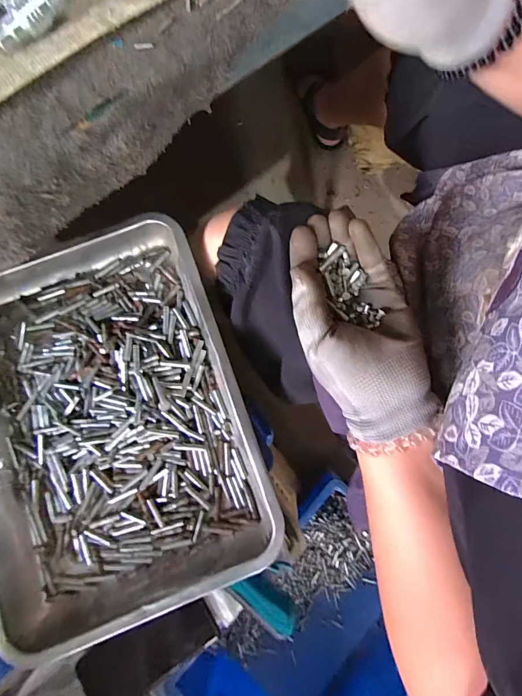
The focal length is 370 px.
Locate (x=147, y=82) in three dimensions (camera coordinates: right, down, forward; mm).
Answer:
(-76, -181, 228)

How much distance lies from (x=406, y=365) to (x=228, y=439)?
0.202 m

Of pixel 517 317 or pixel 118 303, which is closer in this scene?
pixel 517 317

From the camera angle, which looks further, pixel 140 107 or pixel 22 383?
pixel 22 383

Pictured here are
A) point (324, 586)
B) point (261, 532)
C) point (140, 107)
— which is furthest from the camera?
point (324, 586)

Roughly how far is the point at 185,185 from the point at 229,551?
70.9cm

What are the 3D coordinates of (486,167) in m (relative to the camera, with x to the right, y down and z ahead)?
(0.251, -0.202, 0.363)

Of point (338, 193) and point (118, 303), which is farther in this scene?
point (338, 193)

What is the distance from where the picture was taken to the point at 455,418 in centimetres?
20.1

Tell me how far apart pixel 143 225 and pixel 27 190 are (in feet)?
0.454

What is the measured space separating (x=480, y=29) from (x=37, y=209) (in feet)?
0.969

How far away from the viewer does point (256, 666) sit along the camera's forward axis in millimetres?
791

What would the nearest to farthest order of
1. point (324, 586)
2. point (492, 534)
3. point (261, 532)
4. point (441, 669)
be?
1. point (492, 534)
2. point (441, 669)
3. point (261, 532)
4. point (324, 586)

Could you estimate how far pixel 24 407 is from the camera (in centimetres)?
40.3

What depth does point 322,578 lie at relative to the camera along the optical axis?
2.519 ft

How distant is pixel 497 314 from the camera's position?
19.9cm

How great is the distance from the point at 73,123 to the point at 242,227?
15.5 cm

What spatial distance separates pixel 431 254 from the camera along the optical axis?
34.3cm

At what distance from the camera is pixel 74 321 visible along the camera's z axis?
40.1 centimetres

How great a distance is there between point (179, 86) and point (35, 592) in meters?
0.462

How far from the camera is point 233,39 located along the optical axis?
228 millimetres

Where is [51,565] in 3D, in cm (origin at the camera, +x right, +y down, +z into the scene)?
(-19.3, 19.5, 40.0)

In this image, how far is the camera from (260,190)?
0.811 metres
